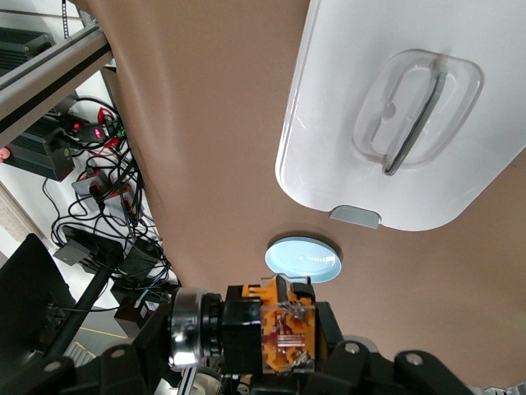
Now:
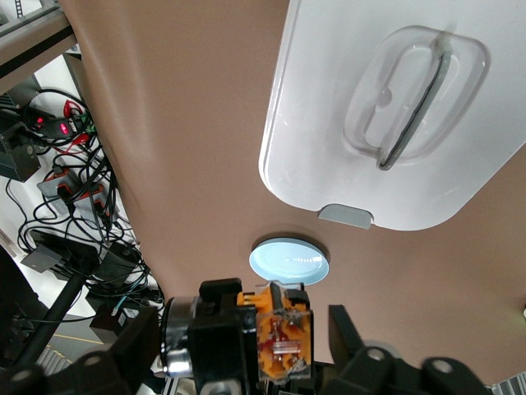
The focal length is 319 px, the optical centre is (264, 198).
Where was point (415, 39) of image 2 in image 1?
[416, 60]
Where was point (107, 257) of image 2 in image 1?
[131, 252]
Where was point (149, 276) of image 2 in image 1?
[170, 271]
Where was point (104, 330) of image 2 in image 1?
[127, 321]
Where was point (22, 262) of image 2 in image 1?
[54, 255]
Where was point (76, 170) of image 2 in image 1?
[106, 171]
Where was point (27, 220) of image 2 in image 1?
[60, 217]
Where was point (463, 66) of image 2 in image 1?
[460, 83]
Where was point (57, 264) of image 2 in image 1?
[86, 258]
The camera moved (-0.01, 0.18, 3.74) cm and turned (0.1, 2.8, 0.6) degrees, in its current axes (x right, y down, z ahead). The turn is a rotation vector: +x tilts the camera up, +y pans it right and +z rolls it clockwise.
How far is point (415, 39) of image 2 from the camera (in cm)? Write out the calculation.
In image 1: (416, 60)
Lens distortion: small
Without the rotation = (416, 60) rotated by (-0.1, -2.8, -0.6) degrees = (396, 62)
Parallax in y = 62 - 39 = 23 px
Pixels from centre = 62 - 198 = -136 px
Depth = (focal length * move down - pixels from centre * move ahead) / parallax = (319 * 0.18 - (-136) * 3.74) / 23 = (57.42 - (-508.64)) / 23 = 566.06 / 23 = 24.6 cm
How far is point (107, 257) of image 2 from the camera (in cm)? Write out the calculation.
In image 1: (131, 252)
Lens distortion: small
Without the rotation = (131, 252) rotated by (-0.1, -2.8, -0.6) degrees = (113, 255)
Parallax in x = 113 - 107 = 6 px, too small to triangulate
Estimated depth ~ 86.0 cm
